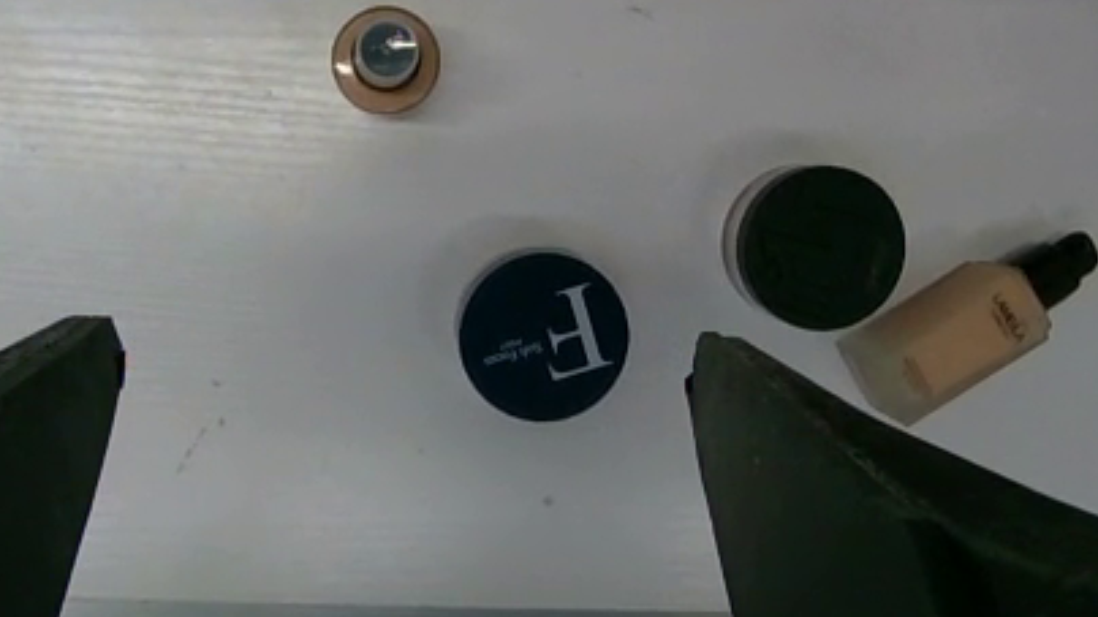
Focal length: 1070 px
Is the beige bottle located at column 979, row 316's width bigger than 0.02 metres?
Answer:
yes
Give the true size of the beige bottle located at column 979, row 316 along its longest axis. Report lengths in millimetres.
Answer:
103 millimetres
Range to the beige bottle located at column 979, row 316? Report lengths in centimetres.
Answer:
39.5 centimetres
